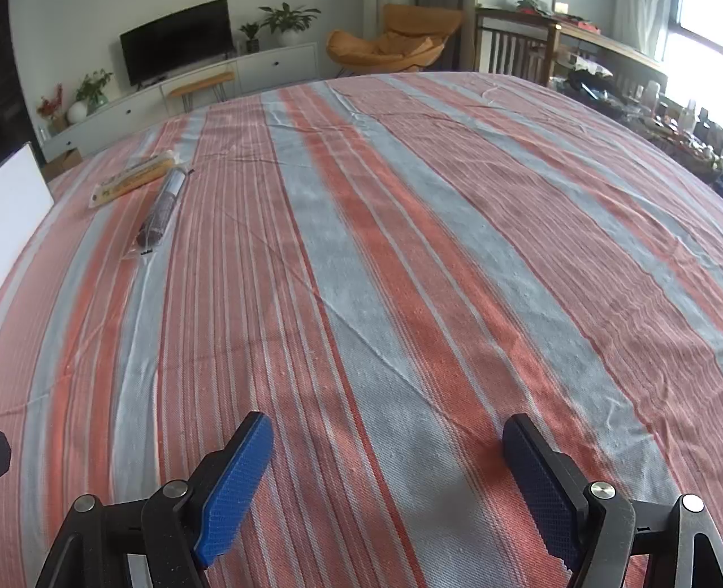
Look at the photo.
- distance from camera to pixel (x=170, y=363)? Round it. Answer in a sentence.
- Seen from the camera, pixel (x=170, y=363) lies at a depth of 0.14 metres.
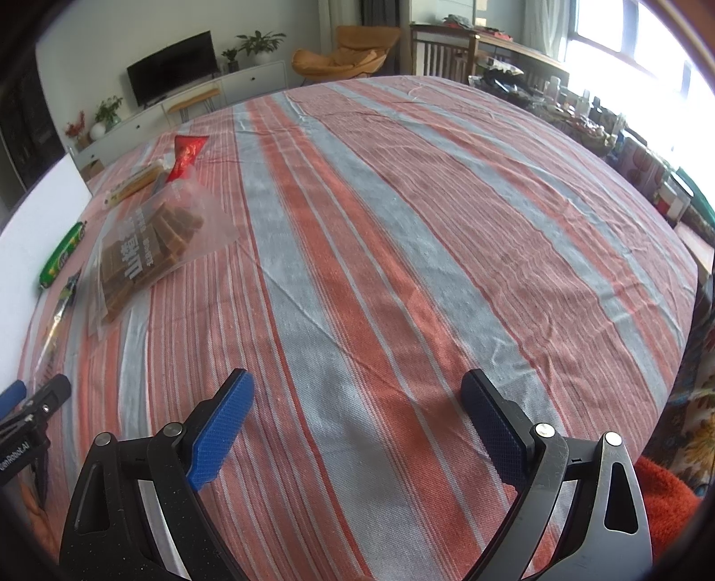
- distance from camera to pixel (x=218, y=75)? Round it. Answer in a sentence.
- Seen from the camera, pixel (x=218, y=75) lies at a depth of 1.80 metres.
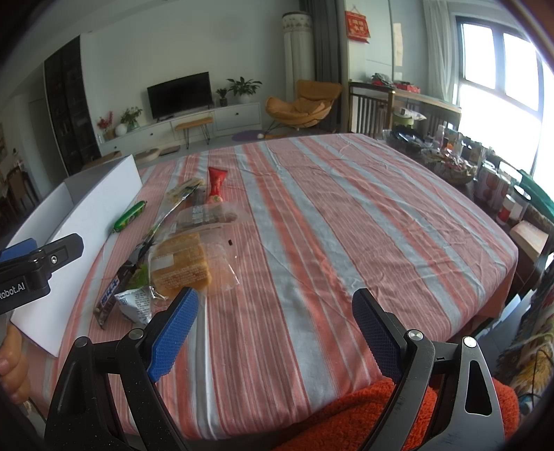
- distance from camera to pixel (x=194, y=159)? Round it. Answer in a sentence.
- Seen from the camera, pixel (x=194, y=159) lies at a depth of 0.62 metres.
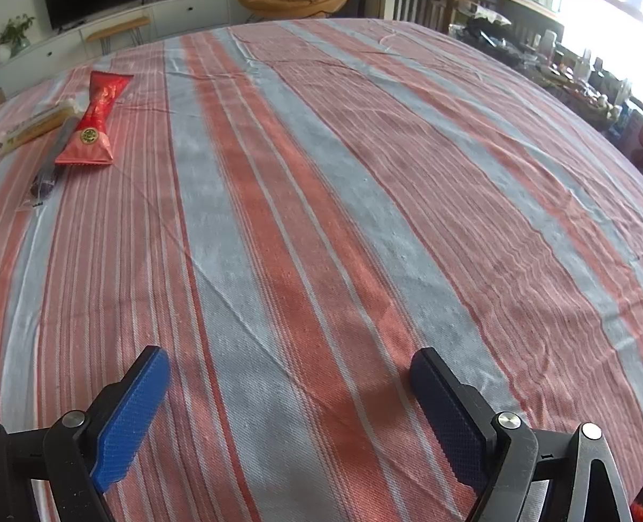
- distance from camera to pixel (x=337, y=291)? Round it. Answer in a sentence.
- Seen from the camera, pixel (x=337, y=291) lies at a depth of 0.14 metres.
